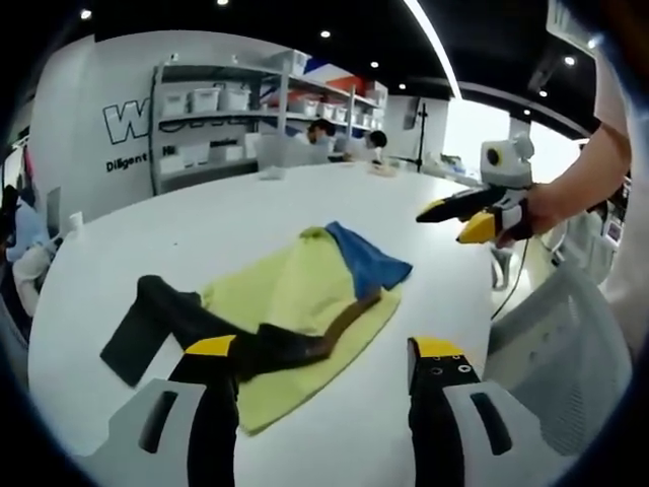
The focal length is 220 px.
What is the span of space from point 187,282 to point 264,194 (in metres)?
0.529

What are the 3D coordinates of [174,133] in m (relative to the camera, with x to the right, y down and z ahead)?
(-1.781, -1.273, 1.780)

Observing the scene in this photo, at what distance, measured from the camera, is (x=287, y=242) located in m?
0.445

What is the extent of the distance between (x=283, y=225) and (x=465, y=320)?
44.1 cm

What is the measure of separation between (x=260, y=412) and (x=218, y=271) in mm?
253

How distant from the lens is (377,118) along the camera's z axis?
4.170m

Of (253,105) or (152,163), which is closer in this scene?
(152,163)

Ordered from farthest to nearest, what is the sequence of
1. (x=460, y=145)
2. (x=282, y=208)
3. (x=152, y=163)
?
(x=460, y=145) → (x=152, y=163) → (x=282, y=208)

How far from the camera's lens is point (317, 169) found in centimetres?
133.1

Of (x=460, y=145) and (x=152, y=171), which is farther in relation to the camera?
(x=460, y=145)

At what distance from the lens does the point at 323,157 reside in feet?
6.080

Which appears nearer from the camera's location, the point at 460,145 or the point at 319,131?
the point at 319,131

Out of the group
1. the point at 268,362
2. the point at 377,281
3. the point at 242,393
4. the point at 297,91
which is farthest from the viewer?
the point at 297,91

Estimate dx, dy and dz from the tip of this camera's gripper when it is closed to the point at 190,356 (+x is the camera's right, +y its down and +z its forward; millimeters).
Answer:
(-63, 3, -48)

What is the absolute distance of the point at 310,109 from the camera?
8.746ft

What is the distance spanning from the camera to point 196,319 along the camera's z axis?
0.209m

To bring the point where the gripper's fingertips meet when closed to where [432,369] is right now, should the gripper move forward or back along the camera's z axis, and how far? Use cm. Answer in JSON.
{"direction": "back", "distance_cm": 5.3}

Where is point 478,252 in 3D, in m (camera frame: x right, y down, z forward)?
(0.398, 0.023, 0.474)

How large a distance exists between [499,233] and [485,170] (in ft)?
0.334

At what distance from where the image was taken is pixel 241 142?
2.180 metres

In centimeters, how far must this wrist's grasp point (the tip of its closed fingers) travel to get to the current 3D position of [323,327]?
14.1

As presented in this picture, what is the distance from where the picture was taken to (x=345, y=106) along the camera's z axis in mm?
3498

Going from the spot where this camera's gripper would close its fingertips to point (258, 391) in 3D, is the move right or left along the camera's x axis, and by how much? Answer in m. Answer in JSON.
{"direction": "left", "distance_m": 0.067}

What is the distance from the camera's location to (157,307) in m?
0.207

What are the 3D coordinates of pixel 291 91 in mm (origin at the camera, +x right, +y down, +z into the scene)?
(-596, -2432, 2807)

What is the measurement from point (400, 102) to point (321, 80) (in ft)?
7.802

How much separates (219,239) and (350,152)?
2.457 metres
